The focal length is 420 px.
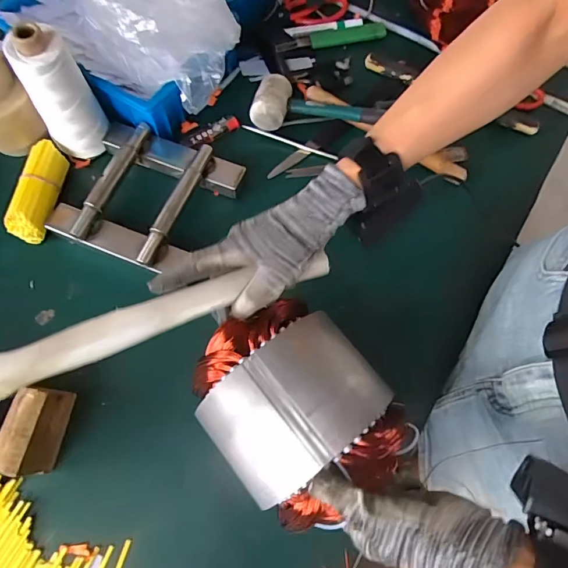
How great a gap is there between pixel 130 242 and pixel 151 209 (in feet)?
0.174

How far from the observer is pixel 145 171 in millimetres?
565

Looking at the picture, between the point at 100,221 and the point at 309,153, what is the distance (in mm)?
290

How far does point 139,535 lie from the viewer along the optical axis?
0.431 m

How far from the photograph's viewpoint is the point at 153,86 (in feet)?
1.801

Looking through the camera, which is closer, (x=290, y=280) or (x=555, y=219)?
(x=290, y=280)

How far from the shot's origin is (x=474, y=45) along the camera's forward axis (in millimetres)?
313

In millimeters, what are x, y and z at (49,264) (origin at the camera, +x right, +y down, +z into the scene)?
(-292, -24, 525)

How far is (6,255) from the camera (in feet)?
1.733

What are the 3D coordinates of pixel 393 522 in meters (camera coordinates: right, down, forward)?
(0.072, 0.157, 0.277)

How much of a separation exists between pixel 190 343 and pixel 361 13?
584 mm

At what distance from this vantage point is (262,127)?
58.4cm

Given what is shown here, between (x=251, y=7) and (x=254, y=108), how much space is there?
205mm

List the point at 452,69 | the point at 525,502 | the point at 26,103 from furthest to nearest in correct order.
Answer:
the point at 26,103
the point at 452,69
the point at 525,502

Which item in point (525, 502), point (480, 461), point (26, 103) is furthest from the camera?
point (26, 103)

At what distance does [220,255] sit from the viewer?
34.5cm

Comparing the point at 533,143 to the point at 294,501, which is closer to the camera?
the point at 294,501

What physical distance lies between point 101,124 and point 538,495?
59.2cm

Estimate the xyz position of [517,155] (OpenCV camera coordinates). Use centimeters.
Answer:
(33.9, -18.7, 61.3)

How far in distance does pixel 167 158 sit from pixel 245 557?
0.483m

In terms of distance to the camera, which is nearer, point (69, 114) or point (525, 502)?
point (525, 502)

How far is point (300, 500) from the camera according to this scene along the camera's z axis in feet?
1.093

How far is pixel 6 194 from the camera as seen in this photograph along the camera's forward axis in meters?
0.561
